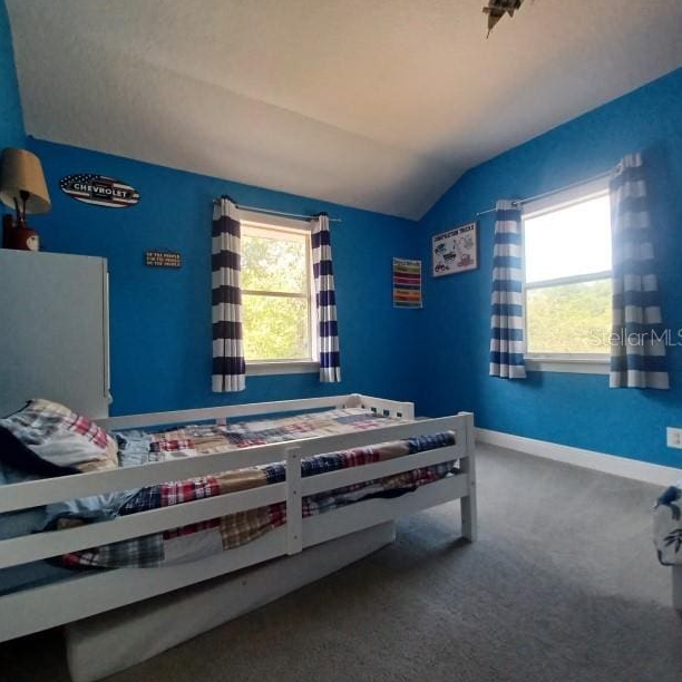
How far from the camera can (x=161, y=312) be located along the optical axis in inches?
108

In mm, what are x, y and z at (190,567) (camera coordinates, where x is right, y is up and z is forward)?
(-457, -685, 1124)

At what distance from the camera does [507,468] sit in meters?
2.72

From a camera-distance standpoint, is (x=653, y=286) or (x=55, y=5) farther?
(x=653, y=286)

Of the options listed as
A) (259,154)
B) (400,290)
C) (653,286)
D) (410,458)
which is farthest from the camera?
(400,290)

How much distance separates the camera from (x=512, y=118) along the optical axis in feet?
8.93

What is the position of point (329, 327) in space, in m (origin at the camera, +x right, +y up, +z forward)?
(-0.11, 0.13, 3.31)

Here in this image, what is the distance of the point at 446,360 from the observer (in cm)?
381

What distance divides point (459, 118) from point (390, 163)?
703mm

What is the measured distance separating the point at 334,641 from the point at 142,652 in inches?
22.6

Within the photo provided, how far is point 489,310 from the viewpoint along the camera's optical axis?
3377 millimetres

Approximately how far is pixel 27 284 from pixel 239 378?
144 cm

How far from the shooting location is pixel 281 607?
1.32 meters

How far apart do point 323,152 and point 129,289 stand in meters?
1.83

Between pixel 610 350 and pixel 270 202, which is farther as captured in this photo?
pixel 270 202

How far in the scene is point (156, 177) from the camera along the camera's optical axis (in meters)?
2.73

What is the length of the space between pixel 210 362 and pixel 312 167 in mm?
1829

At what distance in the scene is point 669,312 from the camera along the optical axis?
91.5 inches

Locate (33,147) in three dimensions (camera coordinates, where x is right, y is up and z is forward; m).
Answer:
(-1.98, 1.25, 2.35)

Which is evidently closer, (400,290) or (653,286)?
(653,286)

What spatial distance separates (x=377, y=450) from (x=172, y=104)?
245cm

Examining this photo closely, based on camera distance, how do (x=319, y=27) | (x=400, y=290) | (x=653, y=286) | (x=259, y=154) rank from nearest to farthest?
(x=319, y=27) → (x=653, y=286) → (x=259, y=154) → (x=400, y=290)

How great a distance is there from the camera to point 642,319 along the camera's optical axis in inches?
92.1
